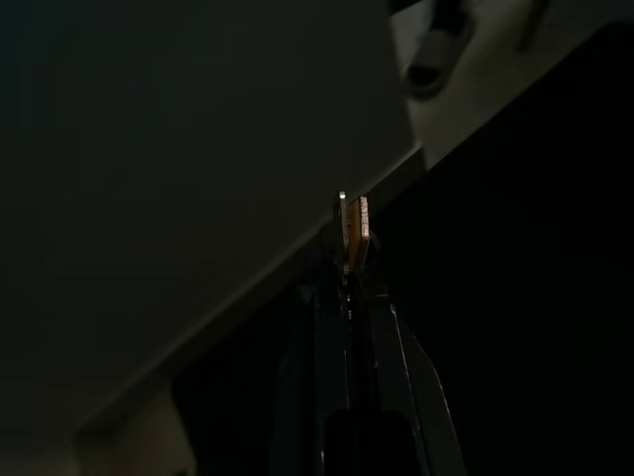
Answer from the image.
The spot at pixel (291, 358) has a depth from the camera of 8.1 centimetres.
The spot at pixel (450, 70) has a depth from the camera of 99.3 centimetres.
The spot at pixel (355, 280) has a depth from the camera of 10.6 centimetres.
